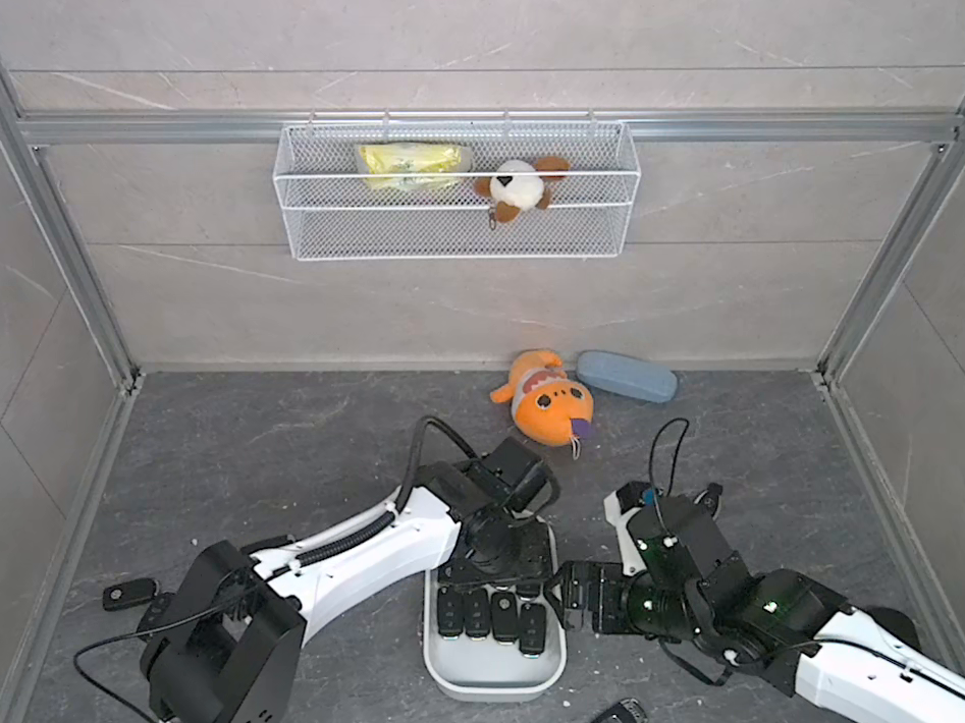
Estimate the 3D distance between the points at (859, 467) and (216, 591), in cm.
102.2
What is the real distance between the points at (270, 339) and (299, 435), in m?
0.194
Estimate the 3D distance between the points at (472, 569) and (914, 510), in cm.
75.2
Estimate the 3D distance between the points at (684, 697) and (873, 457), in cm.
56.8
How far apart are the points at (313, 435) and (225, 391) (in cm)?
17.9
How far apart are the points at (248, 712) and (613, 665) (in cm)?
55.2
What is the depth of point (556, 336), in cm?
123.7
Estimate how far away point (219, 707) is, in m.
0.490
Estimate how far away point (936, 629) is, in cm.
98.7
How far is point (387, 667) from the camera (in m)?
0.907
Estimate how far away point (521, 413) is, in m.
1.085
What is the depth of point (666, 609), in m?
0.648
